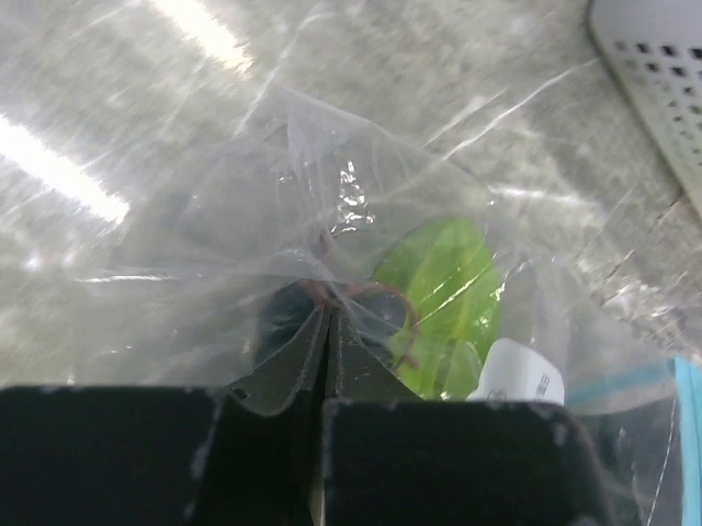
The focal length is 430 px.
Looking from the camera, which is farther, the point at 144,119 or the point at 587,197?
the point at 587,197

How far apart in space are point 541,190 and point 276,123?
5.56 inches

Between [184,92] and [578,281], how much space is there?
0.233 m

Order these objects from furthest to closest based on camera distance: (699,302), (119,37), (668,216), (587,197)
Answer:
(699,302) > (668,216) > (587,197) > (119,37)

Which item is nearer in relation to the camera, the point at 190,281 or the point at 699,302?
the point at 190,281

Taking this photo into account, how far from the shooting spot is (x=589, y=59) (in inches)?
8.18

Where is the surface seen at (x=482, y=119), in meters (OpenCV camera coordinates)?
(0.062, -0.068, 0.200)

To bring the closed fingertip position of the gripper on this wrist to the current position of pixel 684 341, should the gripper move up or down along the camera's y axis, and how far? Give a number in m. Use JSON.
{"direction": "down", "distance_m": 0.038}

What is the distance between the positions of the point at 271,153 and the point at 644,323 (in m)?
0.272

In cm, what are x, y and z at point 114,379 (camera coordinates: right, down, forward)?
(-10.2, 5.0, 18.5)

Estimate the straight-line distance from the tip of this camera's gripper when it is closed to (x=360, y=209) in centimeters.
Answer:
4.1

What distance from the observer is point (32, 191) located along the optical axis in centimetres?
15.4

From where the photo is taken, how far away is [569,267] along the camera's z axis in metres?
0.249

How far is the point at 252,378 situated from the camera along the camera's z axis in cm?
8.5

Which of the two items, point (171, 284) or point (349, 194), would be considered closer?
point (349, 194)

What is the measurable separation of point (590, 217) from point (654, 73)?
0.268 ft

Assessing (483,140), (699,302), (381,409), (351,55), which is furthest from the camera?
(699,302)

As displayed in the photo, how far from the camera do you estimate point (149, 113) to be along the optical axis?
158 mm

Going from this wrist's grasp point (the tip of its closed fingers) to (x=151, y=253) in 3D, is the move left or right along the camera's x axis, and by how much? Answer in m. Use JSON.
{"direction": "left", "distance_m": 0.075}

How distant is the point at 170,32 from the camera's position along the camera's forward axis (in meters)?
0.151

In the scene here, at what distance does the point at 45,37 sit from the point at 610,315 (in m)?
0.319

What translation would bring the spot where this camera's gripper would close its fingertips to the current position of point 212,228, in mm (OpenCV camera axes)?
(-51, -33, 29)

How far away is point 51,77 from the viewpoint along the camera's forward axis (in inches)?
5.71

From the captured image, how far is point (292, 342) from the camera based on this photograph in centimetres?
10.7

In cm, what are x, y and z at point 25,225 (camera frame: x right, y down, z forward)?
(-12.0, -1.5, 15.7)

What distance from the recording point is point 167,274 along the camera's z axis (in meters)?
0.178
